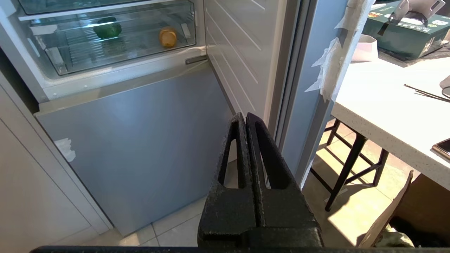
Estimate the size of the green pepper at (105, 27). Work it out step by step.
Physical size ≈ 7.5 cm
Endpoints: (94, 30), (120, 25)
Size in the image = sqrt((120 - 94)^2 + (30 - 25)^2) = 26 px
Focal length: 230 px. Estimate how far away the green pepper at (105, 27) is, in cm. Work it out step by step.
Distance from the camera = focal length * physical size / size in the image = 230 * 7.5 / 26 = 66.3 cm
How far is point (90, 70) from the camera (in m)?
0.713
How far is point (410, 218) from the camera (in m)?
1.078
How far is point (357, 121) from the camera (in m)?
0.520
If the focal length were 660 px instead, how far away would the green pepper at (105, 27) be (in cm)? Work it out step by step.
Distance from the camera = focal length * physical size / size in the image = 660 * 7.5 / 26 = 190.4 cm
